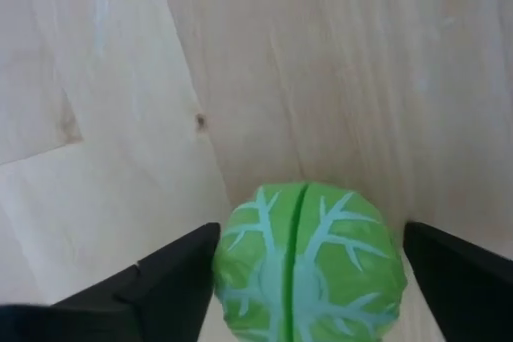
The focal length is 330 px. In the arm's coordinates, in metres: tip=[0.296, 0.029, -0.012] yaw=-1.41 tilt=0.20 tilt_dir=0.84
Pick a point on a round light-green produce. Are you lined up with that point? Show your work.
Round light-green produce: at (311, 270)
Where the gripper would land: (318, 239)
Error right in the picture ≈ -0.001 m
Error up in the picture ≈ 0.007 m (as if seen from straight overhead; perspective puts the point's pixel below the landing spot)
Picture right, in the arm's axes = (cos(yaw), sin(yaw)) = (cos(-1.41), sin(-1.41)) = (0.160, -0.987)
Picture up, in the arm's axes = (-sin(yaw), cos(yaw)) = (0.987, 0.160)
Move = error right · picture right + error up · picture up = -0.001 · (0.160, -0.987) + 0.007 · (0.987, 0.160) = (0.007, 0.002) m
Target = tip + move = (0.296, 0.029) + (0.007, 0.002) = (0.303, 0.031) m
Distance to move = √(0.007² + 0.002²) = 0.007 m
Lined up (within 0.02 m)? 0.007 < 0.02, so yes
